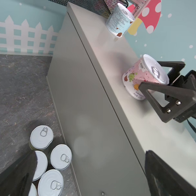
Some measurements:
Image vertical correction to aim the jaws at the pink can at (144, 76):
up
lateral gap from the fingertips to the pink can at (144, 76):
right: 0.11 metres
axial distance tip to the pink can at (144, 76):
0.14 metres
